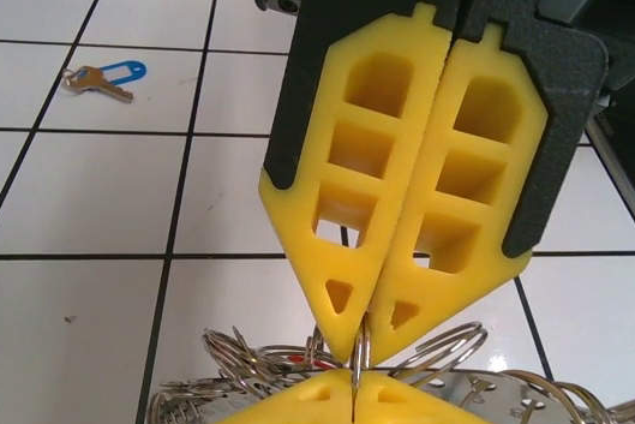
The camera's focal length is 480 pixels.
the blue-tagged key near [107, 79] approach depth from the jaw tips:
289 mm
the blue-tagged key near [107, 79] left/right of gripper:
left
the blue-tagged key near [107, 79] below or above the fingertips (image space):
above
